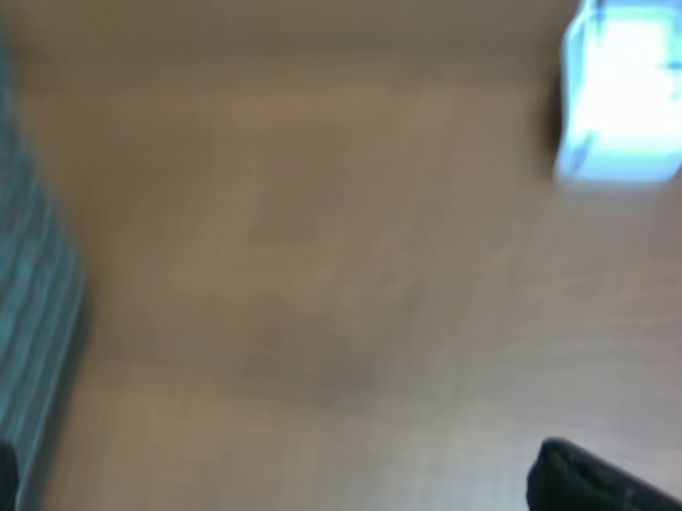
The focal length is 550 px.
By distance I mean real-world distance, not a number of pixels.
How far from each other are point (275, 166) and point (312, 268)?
131 mm

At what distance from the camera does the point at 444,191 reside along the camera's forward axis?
484 mm

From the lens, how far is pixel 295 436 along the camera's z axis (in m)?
0.349

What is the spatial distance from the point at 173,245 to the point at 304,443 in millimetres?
210

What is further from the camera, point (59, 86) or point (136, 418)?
point (59, 86)

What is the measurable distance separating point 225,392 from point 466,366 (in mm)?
165

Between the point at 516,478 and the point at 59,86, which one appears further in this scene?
the point at 59,86

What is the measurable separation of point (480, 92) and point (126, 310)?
15.77 inches

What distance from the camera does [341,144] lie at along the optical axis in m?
0.532

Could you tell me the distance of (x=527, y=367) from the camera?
1.233ft

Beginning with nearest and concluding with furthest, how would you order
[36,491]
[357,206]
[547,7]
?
[36,491] < [357,206] < [547,7]

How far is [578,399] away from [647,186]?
21.0 cm

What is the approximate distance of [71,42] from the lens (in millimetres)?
663

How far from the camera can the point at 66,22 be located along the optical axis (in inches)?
25.23

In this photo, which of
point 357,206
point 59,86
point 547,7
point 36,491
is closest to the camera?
point 36,491

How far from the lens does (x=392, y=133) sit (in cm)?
53.8

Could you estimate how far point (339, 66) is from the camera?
0.618m

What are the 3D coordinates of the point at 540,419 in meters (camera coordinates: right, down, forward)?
(0.122, 0.102, 0.353)

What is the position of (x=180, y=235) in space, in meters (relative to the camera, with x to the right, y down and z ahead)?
(-0.142, -0.018, 0.465)

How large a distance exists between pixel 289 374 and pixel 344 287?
84 mm

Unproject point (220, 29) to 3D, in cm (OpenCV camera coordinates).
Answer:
(-13.8, -25.7, 61.2)

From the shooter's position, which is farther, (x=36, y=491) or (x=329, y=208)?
(x=329, y=208)

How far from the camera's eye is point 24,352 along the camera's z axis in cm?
28.6
